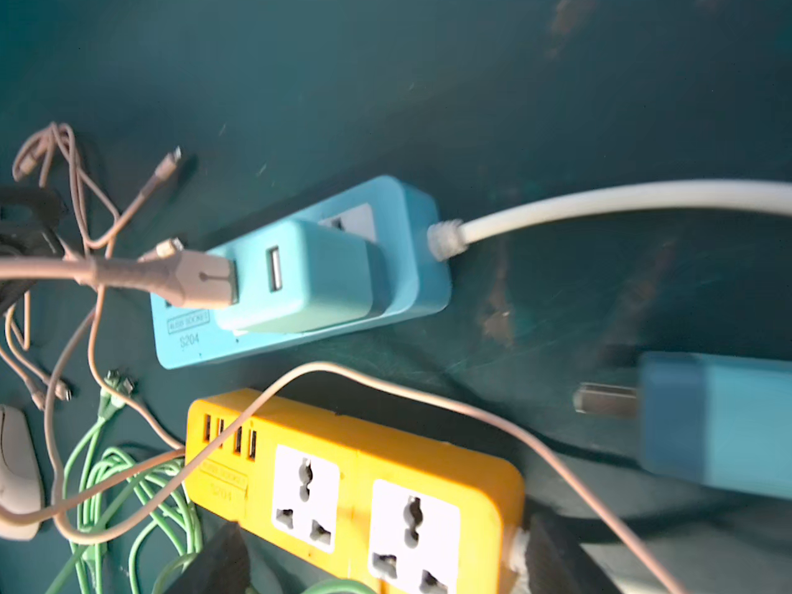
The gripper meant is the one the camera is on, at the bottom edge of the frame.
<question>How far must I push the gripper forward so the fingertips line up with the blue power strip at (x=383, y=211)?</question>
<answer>8.9cm</answer>
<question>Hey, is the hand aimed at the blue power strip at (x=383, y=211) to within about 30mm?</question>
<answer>no</answer>
